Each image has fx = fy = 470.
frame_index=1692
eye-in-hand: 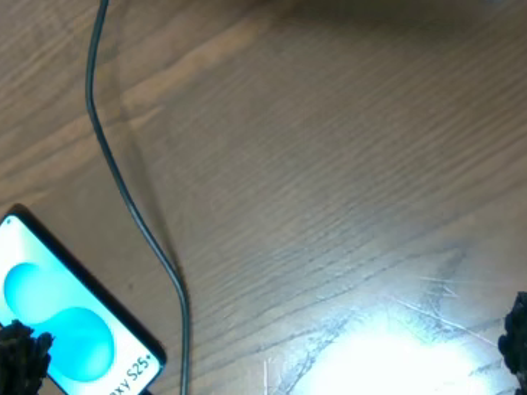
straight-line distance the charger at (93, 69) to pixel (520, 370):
26.9 cm
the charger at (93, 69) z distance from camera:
28.2 cm
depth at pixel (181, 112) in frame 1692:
31.1 cm
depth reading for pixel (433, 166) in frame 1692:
28.3 cm
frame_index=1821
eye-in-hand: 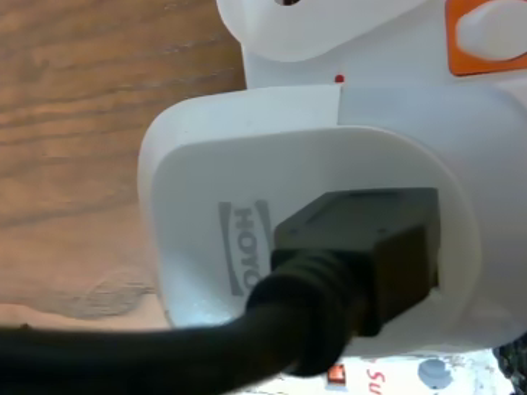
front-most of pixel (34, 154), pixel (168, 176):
Pixel (168, 176)
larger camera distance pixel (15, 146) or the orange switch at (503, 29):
Pixel (15, 146)
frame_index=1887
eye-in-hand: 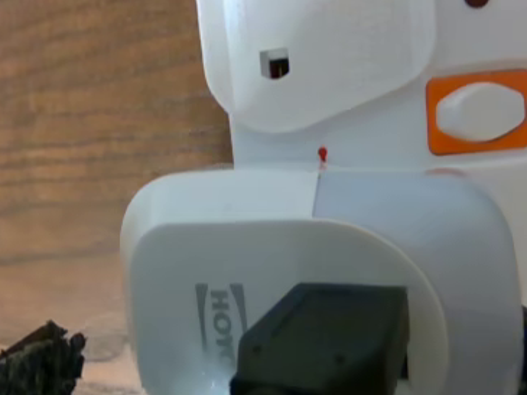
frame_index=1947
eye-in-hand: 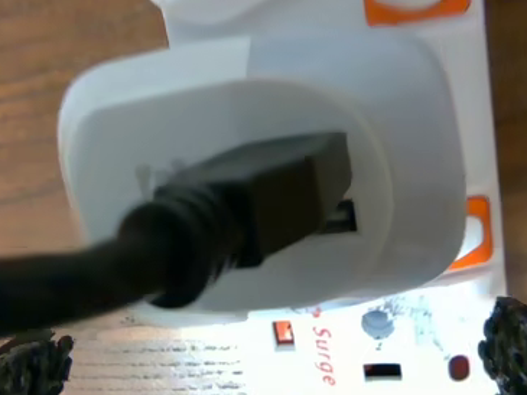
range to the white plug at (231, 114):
6.7 cm
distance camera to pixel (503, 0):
10.8 cm
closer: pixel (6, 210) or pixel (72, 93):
Pixel (72, 93)
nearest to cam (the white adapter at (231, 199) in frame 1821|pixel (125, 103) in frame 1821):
The white adapter at (231, 199) in frame 1821
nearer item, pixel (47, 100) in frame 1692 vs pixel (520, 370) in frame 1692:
Pixel (520, 370) in frame 1692
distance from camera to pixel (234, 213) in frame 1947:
3.8 cm
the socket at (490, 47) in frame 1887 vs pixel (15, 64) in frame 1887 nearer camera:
The socket at (490, 47) in frame 1887
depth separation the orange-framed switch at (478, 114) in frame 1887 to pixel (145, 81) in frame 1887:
4.7 cm
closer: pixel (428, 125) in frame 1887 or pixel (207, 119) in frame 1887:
Pixel (428, 125) in frame 1887
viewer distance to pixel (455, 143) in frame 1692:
28.0 cm
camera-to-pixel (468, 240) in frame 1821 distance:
6.5 cm
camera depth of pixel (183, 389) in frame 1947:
16.0 cm
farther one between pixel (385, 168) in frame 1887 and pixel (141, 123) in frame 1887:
Pixel (141, 123) in frame 1887
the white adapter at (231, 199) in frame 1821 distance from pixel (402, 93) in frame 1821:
3.1 cm
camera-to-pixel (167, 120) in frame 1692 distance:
31.3 cm
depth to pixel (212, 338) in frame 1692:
31.7 cm
